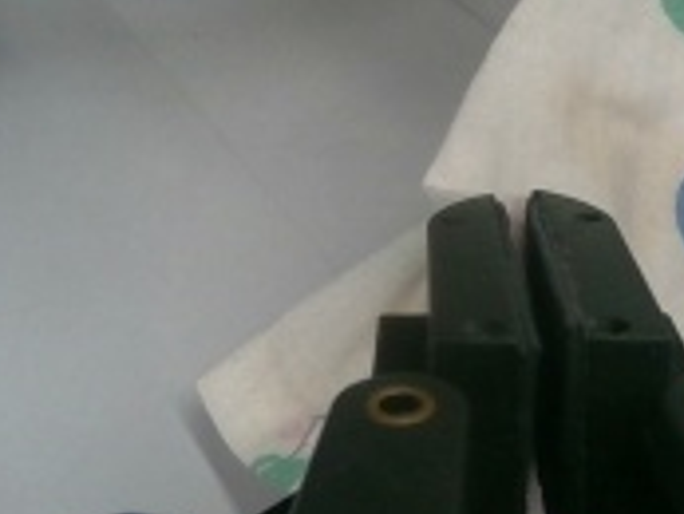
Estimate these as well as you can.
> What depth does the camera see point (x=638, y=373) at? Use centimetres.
About 7.5 cm from the camera.
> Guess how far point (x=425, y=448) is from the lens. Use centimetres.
Estimated at 6.7 cm.
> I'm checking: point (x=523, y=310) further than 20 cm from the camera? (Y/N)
N.
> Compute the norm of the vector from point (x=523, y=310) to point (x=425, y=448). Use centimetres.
Somewhere around 2.3 cm.
